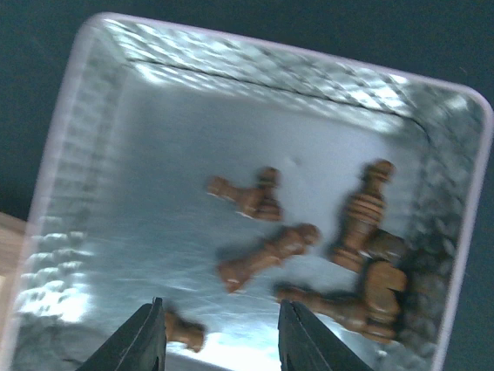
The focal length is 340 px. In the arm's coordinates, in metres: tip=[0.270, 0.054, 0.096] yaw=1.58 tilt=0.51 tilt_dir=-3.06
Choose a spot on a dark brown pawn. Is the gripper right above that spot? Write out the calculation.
Dark brown pawn: pixel (235, 271)
Spot straight below the gripper: (226, 277)
Offset right in the picture ≈ 0.005 m
Offset up in the picture ≈ 0.002 m
Picture right, in the arm's axes = (cos(yaw), sin(yaw)) = (cos(1.58), sin(1.58)) = (-0.009, 1.000)
Picture up, in the arm's axes = (-sin(yaw), cos(yaw)) = (-1.000, -0.009)
Move = offset right · picture right + offset up · picture up = 0.005 · (-0.009, 1.000) + 0.002 · (-1.000, -0.009) = (-0.002, 0.005) m
New position = tip + move = (0.270, 0.054) + (-0.002, 0.005) = (0.268, 0.059) m
Length of the move = √((-0.002)² + 0.005²) = 0.005 m
Lined up (within 0.02 m)? 0.005 < 0.02, so yes
